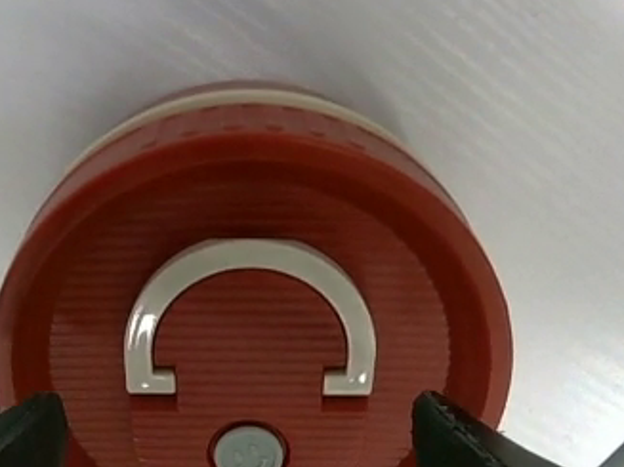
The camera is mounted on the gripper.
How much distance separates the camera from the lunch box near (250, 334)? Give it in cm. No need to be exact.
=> 16 centimeters
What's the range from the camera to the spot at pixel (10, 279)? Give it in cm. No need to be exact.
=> 15 centimeters
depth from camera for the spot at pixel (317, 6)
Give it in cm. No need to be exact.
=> 20 centimeters
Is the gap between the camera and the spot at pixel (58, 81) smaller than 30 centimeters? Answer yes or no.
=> yes
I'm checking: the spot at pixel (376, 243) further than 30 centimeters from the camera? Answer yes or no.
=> no
